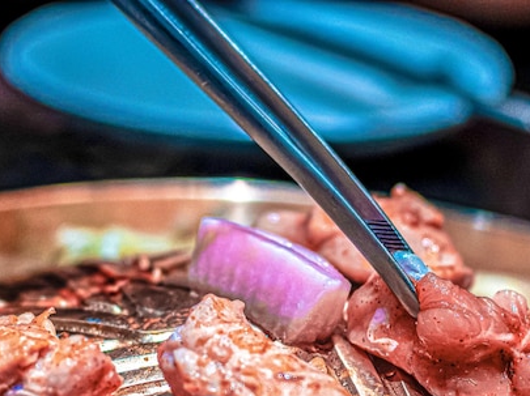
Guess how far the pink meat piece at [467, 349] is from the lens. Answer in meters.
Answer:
0.292 m
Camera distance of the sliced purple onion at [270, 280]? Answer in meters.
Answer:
0.318 m
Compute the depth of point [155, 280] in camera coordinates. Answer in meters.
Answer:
0.347 m
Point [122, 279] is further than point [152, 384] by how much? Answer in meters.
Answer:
0.052 m
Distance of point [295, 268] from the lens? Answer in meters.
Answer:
0.313 m
